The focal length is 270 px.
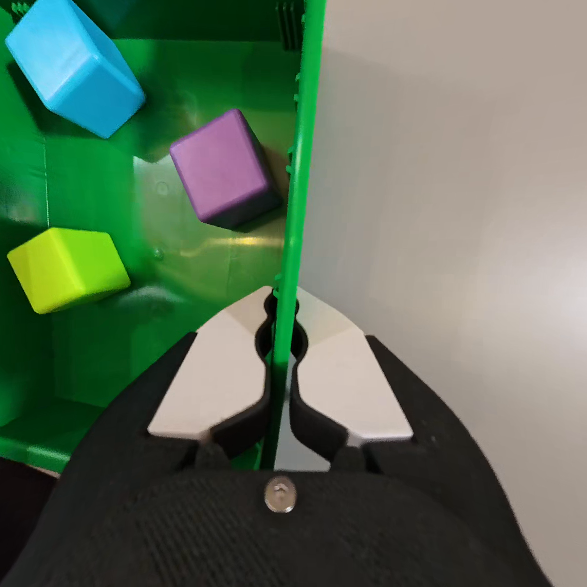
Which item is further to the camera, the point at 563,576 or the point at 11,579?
the point at 563,576

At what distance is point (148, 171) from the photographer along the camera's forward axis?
17.4cm

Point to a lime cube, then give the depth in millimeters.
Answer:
(66, 268), 150 millimeters

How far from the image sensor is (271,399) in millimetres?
93

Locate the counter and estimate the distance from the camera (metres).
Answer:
(450,190), 0.166 metres

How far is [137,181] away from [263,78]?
0.098m

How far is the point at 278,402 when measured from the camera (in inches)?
3.67

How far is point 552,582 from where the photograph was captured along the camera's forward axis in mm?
187

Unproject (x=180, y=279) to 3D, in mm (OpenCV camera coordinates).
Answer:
(-77, -8, 181)

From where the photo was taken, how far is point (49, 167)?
18.2 cm

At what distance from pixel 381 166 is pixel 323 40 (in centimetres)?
7.8

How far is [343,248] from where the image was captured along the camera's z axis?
0.178 m

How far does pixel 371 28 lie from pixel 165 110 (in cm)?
12.7

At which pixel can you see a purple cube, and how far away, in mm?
[224, 169], 128 mm

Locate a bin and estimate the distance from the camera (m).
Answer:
(97, 197), 0.180 m

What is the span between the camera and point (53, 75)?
0.443 feet

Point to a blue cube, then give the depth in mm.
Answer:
[73, 63], 134 mm

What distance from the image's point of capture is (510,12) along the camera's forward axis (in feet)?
0.499

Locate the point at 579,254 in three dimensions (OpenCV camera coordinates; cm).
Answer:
(16.0, -2.0, 16.1)

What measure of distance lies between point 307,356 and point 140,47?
207mm

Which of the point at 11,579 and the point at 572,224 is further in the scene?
the point at 572,224
